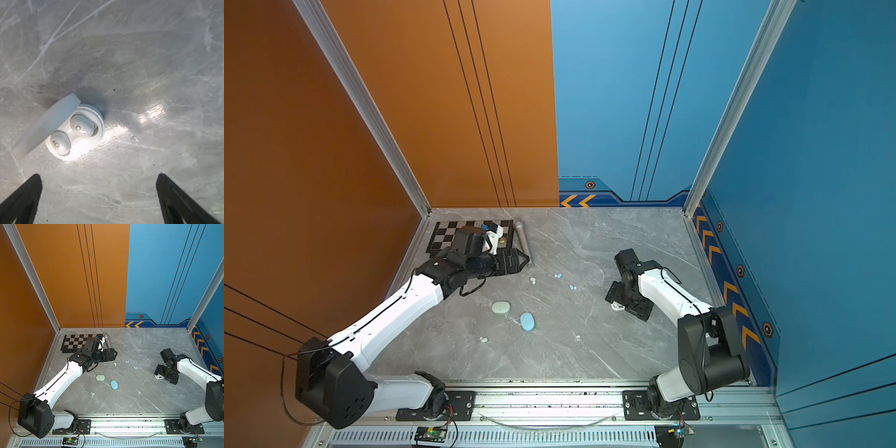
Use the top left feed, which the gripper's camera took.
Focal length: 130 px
Could you estimate how far the white case at (99, 121) is from the camera, in inches? Tell me briefly.
Estimated at 4.1 inches.

Determine whether the spot at (14, 80) is positioned at a distance of less than 2.1 inches from the camera.
No.

is the spot at (92, 208) more distant from the lens than the spot at (57, 43)
Yes.

Range to the spot at (141, 195), in inches? Tell me briefly.
Looks like 6.4 inches.

Depth reading at the spot at (180, 55), in inches? Tell me briefly.
Roughly 4.3 inches.

The spot at (70, 39) is how far from the camera, in inches? Tell me briefly.
The depth is 3.9 inches.

More than 8.5 inches between the camera and the spot at (35, 8)?
No.

Can you measure the white case at (99, 121) to the spot at (57, 43), in inches? Tell me briefly.
Roughly 2.8 inches in a straight line.

